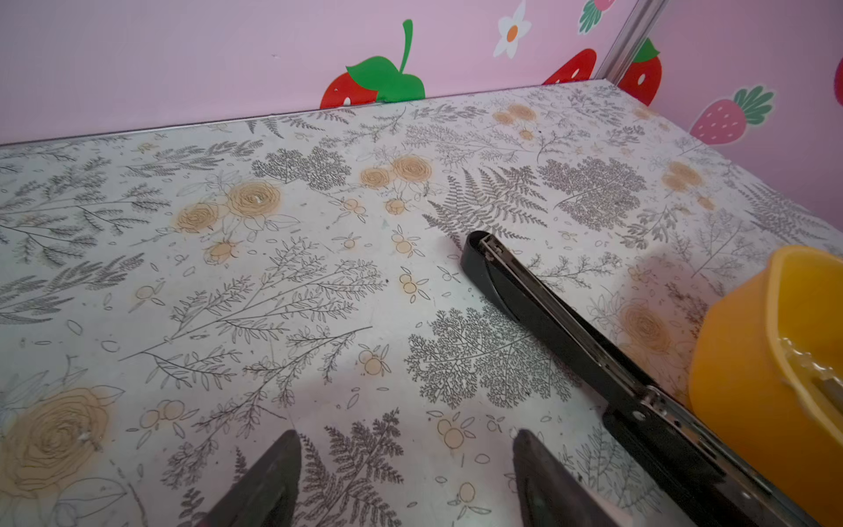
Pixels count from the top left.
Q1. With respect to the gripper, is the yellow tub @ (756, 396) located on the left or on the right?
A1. Right.

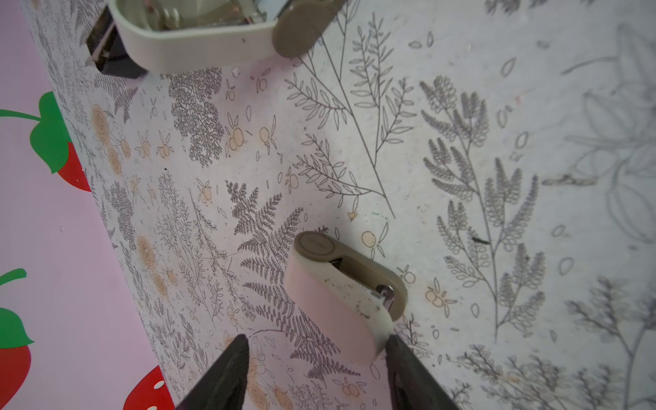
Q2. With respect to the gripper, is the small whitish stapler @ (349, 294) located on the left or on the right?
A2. Right.

